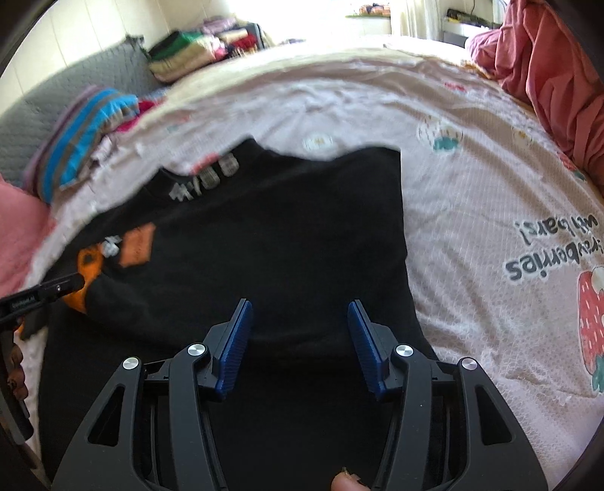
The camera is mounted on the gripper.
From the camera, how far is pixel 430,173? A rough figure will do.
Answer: Around 18 cm.
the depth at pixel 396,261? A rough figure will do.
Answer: It's 12 cm away.
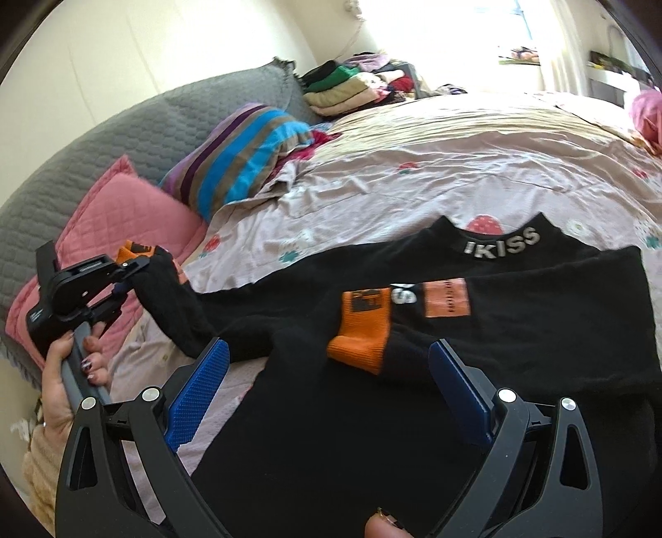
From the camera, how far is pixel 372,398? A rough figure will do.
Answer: Around 18 cm.
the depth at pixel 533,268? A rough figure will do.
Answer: It's 20 cm away.
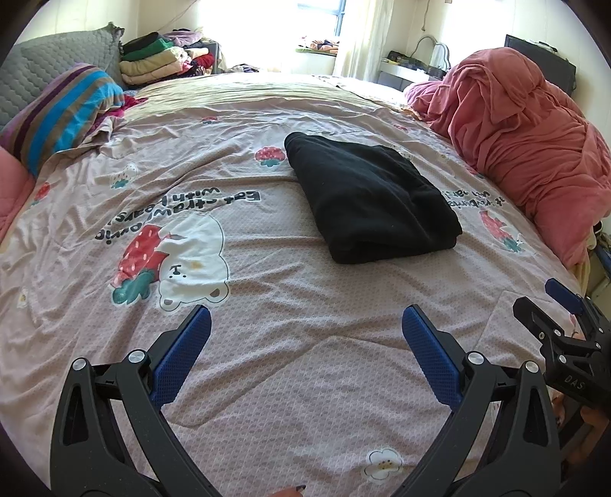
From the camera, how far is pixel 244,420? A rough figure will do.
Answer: Around 13 cm.
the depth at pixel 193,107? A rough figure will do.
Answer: It's 52 cm away.
